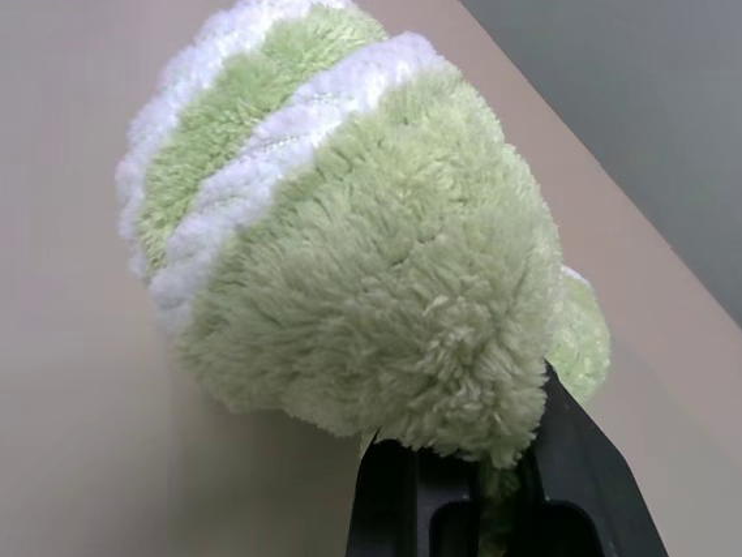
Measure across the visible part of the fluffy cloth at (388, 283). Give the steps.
Actual size: about 4.7 cm
Endpoints: (281, 409), (506, 145)
Apparent size = sqrt((506 - 281)^2 + (409 - 145)^2) = 347 px
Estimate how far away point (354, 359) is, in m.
0.06
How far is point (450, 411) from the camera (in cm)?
6.1
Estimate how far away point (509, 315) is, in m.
0.06
